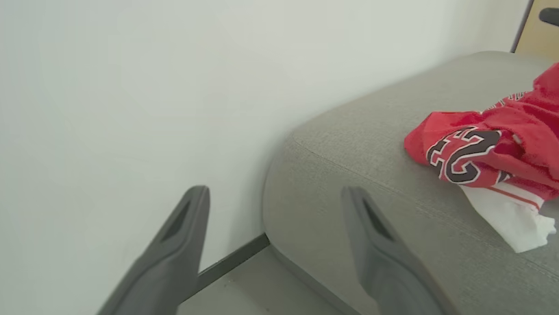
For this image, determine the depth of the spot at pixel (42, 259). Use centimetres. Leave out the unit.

42.6

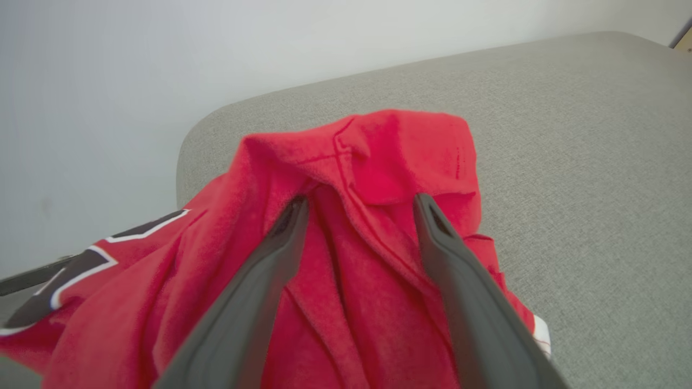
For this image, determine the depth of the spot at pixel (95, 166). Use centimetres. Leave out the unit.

45.1

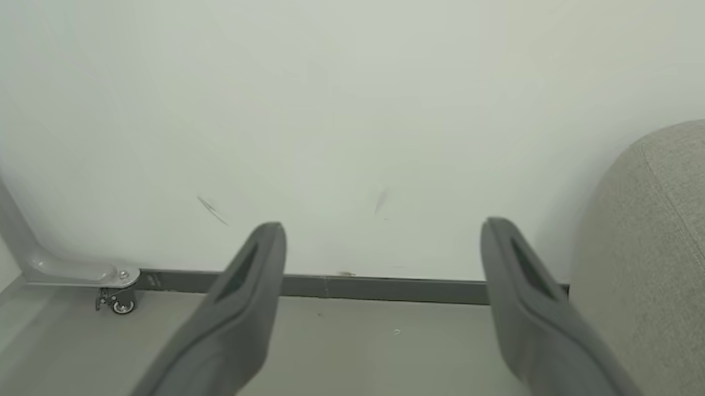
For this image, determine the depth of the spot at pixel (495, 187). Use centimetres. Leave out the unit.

62.2

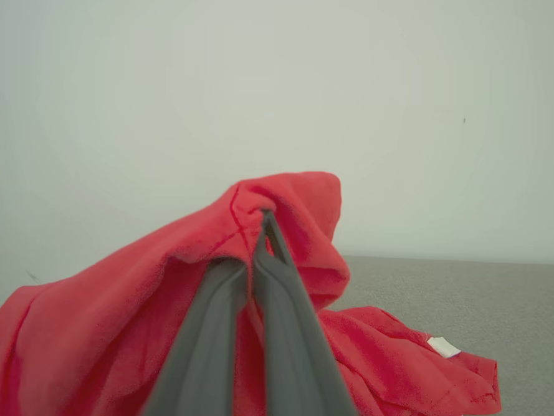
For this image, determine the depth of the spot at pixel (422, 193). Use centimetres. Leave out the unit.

59.4

